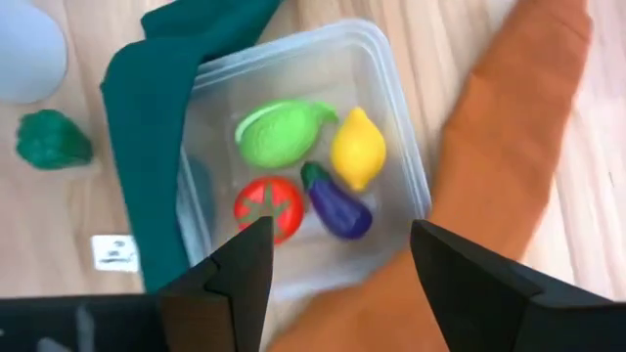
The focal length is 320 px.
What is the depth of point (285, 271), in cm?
29.0
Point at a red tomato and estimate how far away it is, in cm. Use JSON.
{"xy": [269, 208], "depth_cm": 23.8}
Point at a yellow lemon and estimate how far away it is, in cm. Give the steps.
Pixel: (358, 149)
Endpoints: (338, 129), (377, 173)
Span in pixels = sqrt((377 - 338)^2 + (173 - 129)^2) = 59 px
Physical span ≈ 4.5 cm
Depth = focal length * physical span / span in pixels = 320 * 4.5 / 59 = 24.4 cm
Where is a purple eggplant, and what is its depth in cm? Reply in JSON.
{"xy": [338, 207], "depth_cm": 24.8}
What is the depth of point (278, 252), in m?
0.289
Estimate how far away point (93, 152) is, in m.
0.304
